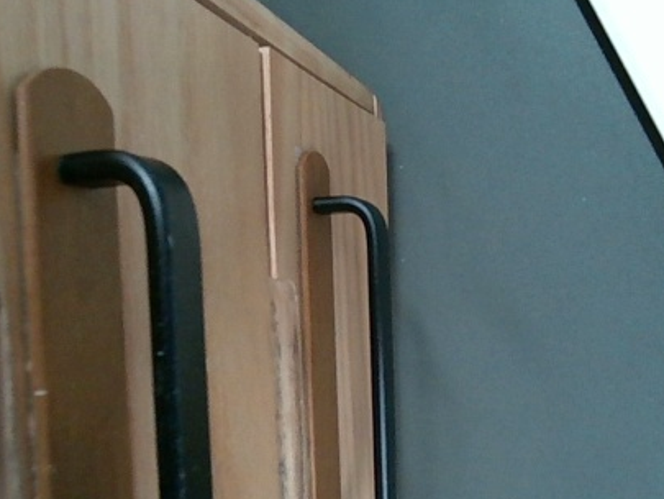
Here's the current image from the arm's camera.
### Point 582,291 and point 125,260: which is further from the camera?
Point 582,291 is deeper.

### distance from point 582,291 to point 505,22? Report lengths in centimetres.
Close to 16.6 centimeters.

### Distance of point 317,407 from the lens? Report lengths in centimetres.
28.2 centimeters, roughly.

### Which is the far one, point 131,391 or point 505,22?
Point 505,22 is farther.

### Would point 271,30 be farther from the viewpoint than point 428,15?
No

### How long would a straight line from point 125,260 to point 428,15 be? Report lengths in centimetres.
Roughly 29.8 centimeters in a straight line.

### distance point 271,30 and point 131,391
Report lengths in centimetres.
roughly 16.8 centimeters

